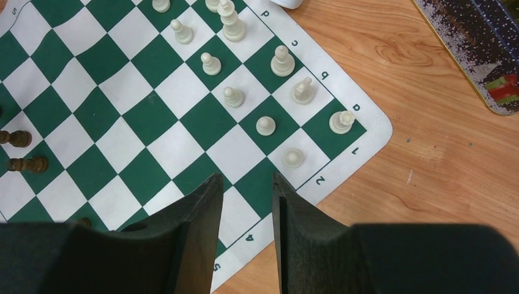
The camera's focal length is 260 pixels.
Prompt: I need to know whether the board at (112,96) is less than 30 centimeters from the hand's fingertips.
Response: yep

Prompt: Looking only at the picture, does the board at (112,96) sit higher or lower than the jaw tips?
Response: The board at (112,96) is higher in the picture.

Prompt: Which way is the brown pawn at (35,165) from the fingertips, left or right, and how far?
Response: 19 centimeters left or so.

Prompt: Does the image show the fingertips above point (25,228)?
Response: Yep.

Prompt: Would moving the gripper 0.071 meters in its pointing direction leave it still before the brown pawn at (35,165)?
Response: nope

